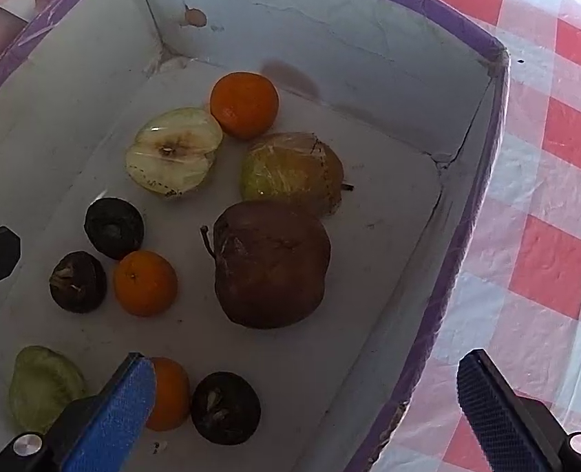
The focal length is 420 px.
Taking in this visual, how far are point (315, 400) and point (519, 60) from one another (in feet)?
0.994

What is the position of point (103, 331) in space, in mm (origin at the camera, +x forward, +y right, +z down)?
(254, -123, 62)

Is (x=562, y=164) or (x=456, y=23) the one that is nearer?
(x=456, y=23)

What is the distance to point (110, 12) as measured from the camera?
0.239 m

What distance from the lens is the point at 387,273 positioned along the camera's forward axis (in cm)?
24.8

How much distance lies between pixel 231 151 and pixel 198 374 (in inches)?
5.83

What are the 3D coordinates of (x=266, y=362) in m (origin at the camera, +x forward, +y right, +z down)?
(0.239, -0.014, 0.073)

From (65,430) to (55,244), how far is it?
24.0 centimetres

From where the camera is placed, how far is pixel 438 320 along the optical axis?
127mm

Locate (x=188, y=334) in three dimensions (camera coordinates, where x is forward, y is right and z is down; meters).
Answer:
(0.249, -0.062, 0.059)

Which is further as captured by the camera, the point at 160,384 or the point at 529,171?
the point at 529,171

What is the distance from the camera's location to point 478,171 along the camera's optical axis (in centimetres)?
14.7

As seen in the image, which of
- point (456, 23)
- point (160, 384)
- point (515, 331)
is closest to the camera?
point (456, 23)

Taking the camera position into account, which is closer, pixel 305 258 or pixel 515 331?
pixel 305 258

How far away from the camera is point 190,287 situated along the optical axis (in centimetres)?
25.8

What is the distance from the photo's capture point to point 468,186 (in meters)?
0.156

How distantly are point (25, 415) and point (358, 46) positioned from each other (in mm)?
297

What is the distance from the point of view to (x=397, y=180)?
0.870 ft

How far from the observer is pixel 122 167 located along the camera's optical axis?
291mm

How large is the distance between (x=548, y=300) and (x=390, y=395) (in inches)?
6.70

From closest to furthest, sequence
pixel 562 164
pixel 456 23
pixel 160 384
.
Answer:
pixel 456 23, pixel 160 384, pixel 562 164

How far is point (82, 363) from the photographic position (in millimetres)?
249

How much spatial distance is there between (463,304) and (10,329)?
0.314m
